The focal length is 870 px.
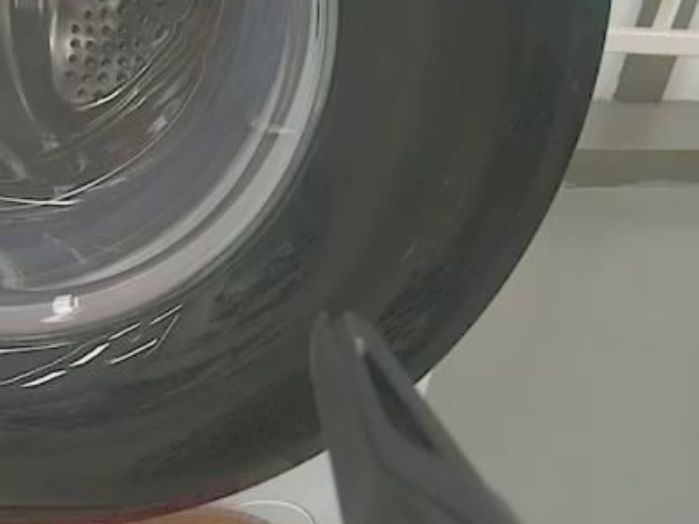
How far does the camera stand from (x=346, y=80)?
42.3cm

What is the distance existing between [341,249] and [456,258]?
0.058 metres

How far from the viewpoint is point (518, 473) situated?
3.066 ft

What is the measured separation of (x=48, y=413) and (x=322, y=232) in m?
0.174

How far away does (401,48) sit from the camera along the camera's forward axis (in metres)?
0.411

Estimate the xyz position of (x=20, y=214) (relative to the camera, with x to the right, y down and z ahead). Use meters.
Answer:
(-0.181, -0.026, 0.458)

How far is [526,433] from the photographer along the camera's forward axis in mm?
1002

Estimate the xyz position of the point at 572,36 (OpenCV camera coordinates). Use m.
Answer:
(0.087, -0.089, 0.371)

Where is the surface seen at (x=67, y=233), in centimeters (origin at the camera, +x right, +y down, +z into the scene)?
(-15.5, -1.5, 46.4)

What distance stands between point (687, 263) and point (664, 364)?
331 millimetres

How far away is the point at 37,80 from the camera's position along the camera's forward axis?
432 mm

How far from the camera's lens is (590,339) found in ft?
3.990

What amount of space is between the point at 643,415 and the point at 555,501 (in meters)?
0.227

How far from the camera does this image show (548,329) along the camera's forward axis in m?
1.211

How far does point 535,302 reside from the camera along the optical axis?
127.4 cm

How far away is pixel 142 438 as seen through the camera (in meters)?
0.440
